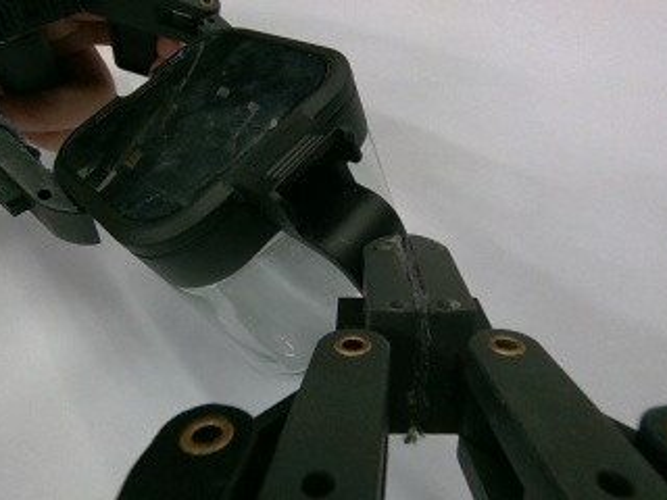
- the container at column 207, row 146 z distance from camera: 11.4 centimetres
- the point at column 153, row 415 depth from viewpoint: 17.6 centimetres
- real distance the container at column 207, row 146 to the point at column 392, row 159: 11.9 centimetres
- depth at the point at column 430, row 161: 20.7 centimetres
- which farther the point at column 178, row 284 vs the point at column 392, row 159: the point at column 392, row 159
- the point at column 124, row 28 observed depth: 18.8 centimetres
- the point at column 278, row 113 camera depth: 11.1 centimetres
